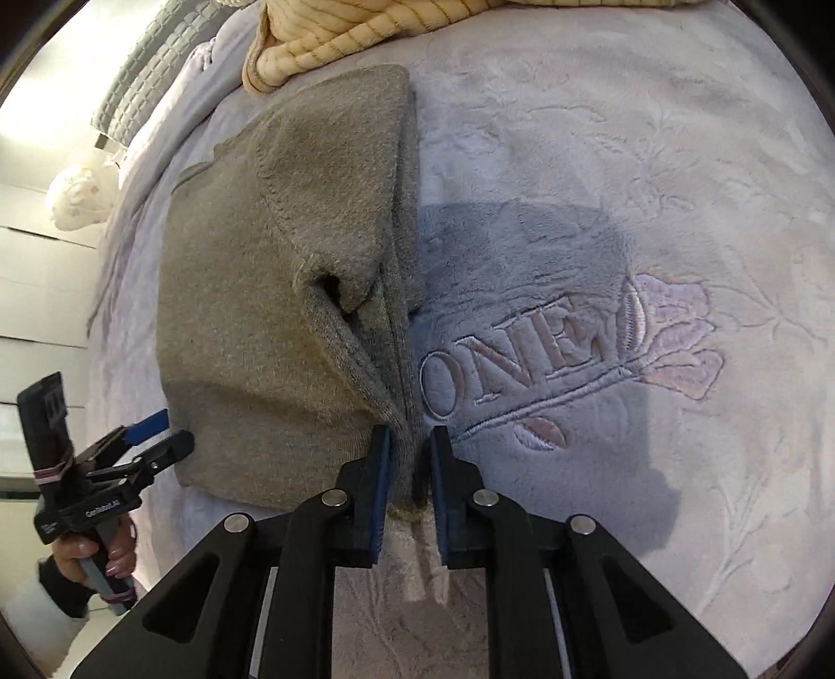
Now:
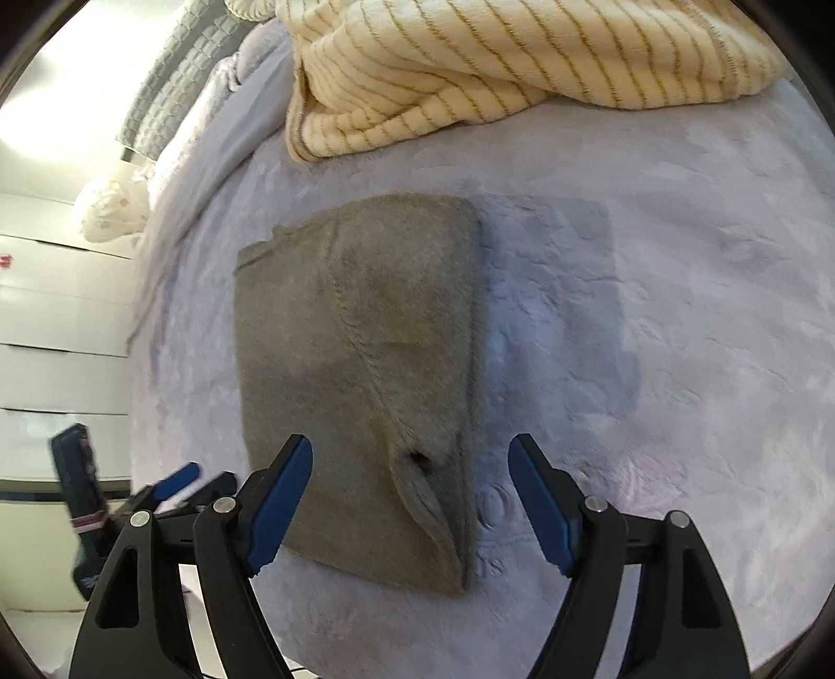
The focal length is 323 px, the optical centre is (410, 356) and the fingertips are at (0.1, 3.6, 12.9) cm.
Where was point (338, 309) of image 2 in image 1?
[256, 172]
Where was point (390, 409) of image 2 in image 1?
[293, 241]
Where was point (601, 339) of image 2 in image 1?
[553, 155]
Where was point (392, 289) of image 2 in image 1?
[312, 131]
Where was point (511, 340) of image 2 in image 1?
[446, 177]
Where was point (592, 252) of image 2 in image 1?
[530, 90]
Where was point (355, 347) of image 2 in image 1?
[265, 198]
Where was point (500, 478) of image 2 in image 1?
[443, 338]
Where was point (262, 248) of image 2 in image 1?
[201, 166]
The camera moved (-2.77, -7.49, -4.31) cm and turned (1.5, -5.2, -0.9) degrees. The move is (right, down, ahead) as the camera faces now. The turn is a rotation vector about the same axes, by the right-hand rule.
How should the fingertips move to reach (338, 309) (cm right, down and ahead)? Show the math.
In image 1: (256, 172)
Lens distortion: too large to triangulate
Estimated depth ≈ 20.4 cm
Right of the camera = (x - centre x) · depth / focal length = (338 - 410) · 20.4 / 323 = -4.5 cm
Down from the camera = (y - centre y) · depth / focal length = (309 - 356) · 20.4 / 323 = -3.0 cm
From the fingertips = (right, down, depth) - fingertips = (-4.5, -3.0, 20.4) - (0.1, 3.6, 12.9) = (-4.6, -6.6, 7.5) cm
Between the fingers? no
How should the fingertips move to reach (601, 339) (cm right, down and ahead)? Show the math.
In image 1: (553, 155)
Lens distortion: too large to triangulate
Estimated depth ≈ 15.0 cm
Right of the camera ≈ 10.2 cm
Down from the camera ≈ -0.9 cm
From the fingertips = (right, down, depth) - fingertips = (10.2, -0.9, 15.0) - (0.1, 3.6, 12.9) = (10.1, -4.5, 2.1) cm
Between the fingers? no
